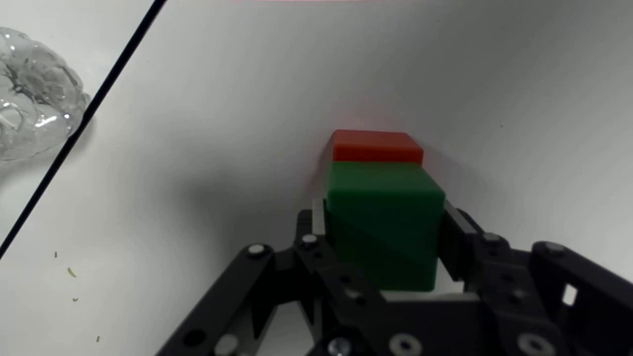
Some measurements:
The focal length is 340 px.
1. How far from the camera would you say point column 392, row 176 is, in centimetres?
16.2 cm
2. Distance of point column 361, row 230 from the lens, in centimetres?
15.0 cm
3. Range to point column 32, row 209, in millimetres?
275 mm
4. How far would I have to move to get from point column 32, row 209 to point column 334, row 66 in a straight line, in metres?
0.267 m
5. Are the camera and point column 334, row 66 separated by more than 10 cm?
Yes
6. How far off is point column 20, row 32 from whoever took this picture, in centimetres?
20.8 cm
